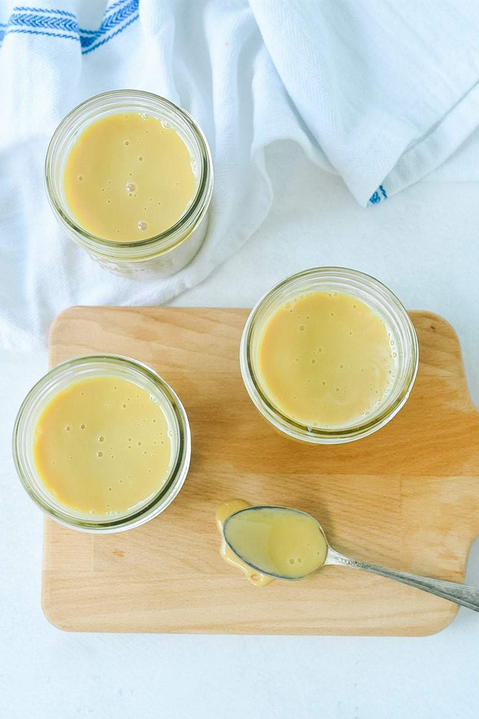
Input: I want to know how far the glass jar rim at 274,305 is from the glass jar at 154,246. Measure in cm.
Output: 6.0 cm
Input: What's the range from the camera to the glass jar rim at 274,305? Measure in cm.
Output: 50.7 cm
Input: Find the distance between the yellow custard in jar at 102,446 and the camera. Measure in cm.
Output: 50.4 cm
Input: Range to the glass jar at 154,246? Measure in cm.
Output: 50.1 cm
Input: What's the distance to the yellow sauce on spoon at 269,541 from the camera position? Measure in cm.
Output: 52.2 cm
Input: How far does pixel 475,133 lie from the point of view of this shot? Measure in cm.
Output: 57.3 cm
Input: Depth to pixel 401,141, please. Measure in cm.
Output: 55.5 cm
